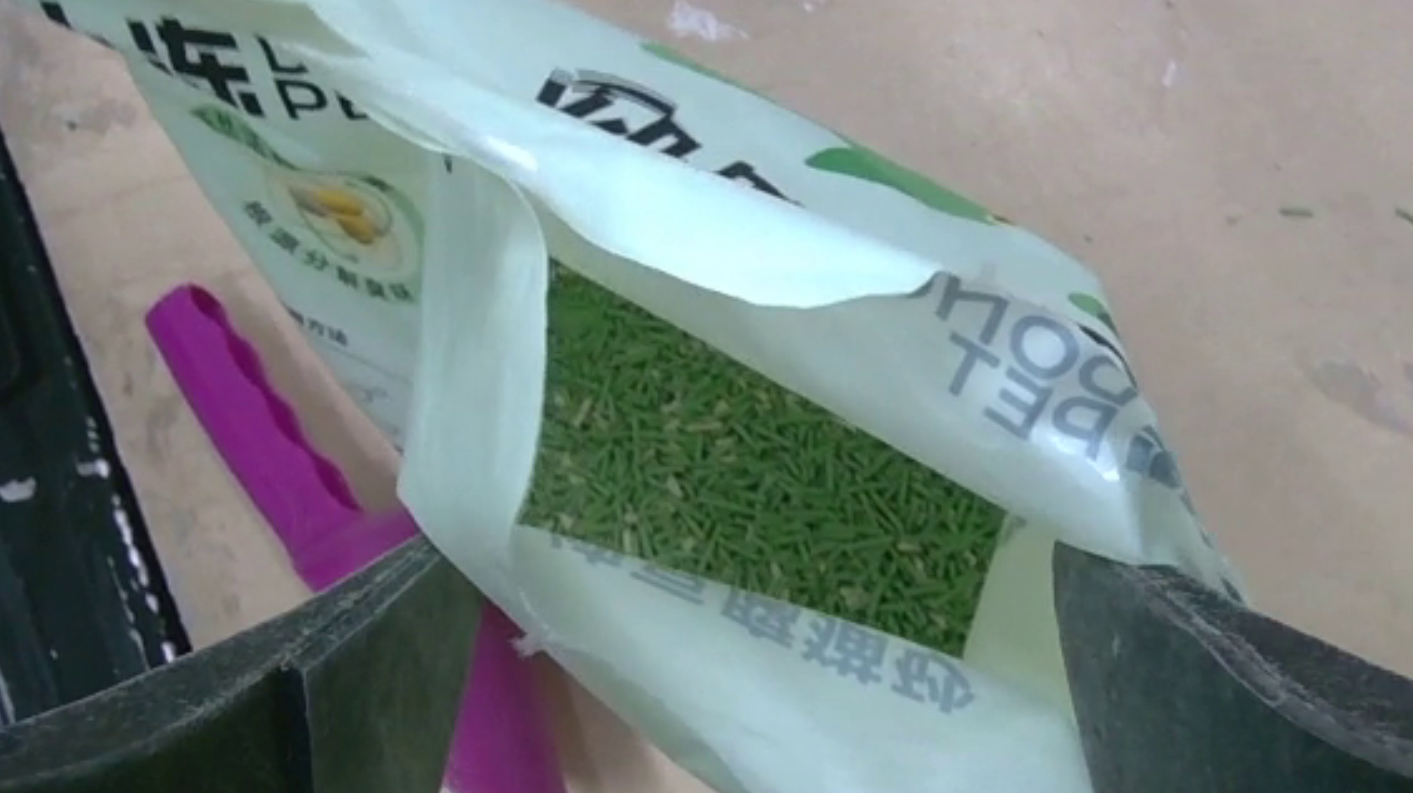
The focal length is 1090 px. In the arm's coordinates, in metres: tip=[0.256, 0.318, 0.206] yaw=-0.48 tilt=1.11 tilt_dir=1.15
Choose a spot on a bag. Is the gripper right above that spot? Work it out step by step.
Bag: pixel (824, 274)
Spot straight below the gripper: (841, 607)
Offset right in the image ≈ 0.012 m
Offset up in the image ≈ 0.023 m
Image right, in the arm's axes = (cos(yaw), sin(yaw)) = (cos(-0.48), sin(-0.48)) = (0.887, -0.462)
Image up, in the arm's axes = (-sin(yaw), cos(yaw)) = (0.462, 0.887)
Move = offset right × image right + offset up × image up = 0.012 × (0.887, -0.462) + 0.023 × (0.462, 0.887) = (0.021, 0.015) m
New position = tip + move = (0.256, 0.318) + (0.021, 0.015) = (0.277, 0.333) m
Distance to move = √(0.021² + 0.015²) = 0.026 m
Lined up (within 0.02 m)? 0.026 ≥ 0.02, so no
